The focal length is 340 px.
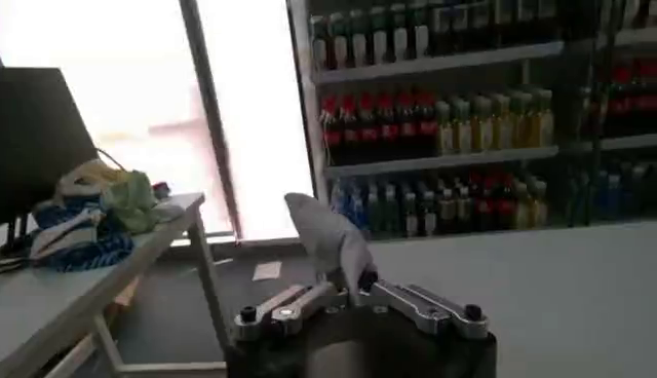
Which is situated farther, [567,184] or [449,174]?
[449,174]

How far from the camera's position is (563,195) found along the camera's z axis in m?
1.256

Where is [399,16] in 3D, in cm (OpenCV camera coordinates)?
(24.8, -62.2, 118.8)

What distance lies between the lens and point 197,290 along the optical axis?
79.59 inches

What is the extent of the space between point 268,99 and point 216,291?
1172 millimetres

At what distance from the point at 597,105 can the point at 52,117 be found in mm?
1576

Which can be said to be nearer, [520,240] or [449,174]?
[520,240]

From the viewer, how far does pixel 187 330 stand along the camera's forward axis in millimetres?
1718

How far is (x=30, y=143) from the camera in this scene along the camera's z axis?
761 millimetres

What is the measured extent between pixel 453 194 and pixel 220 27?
1478 millimetres

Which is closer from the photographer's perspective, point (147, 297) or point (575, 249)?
point (575, 249)

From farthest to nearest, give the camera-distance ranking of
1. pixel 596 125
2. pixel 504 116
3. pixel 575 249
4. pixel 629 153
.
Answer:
pixel 629 153 → pixel 504 116 → pixel 596 125 → pixel 575 249

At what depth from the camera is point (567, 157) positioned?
121.4cm

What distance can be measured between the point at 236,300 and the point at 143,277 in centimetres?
80.1

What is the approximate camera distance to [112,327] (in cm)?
179.2

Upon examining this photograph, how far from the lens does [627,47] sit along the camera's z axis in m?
1.400

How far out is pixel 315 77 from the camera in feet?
4.089

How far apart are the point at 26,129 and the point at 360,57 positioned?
0.992m

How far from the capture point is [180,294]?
6.602 ft

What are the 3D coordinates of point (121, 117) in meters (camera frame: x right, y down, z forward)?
(-1.260, -0.459, 2.038)

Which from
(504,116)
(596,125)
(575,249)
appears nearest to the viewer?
(575,249)

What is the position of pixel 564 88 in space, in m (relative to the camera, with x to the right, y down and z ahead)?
(0.825, -0.367, 1.181)

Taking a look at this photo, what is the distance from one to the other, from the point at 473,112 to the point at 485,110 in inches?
1.78
